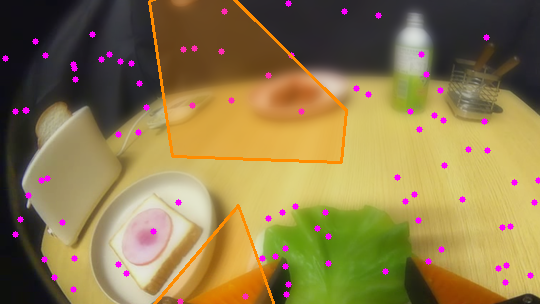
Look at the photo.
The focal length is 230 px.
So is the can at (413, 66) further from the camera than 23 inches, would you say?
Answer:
no
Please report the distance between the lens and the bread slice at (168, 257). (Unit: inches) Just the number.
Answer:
7.6
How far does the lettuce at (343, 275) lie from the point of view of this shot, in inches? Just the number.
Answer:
5.3
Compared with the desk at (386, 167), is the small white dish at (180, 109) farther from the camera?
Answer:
yes
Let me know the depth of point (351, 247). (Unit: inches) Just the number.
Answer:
5.9
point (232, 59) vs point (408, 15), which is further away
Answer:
point (232, 59)
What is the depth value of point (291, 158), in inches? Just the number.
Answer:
12.4
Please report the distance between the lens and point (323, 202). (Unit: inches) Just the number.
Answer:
9.3
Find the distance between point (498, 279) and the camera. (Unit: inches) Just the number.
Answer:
3.7
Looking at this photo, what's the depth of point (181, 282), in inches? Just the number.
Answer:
7.3
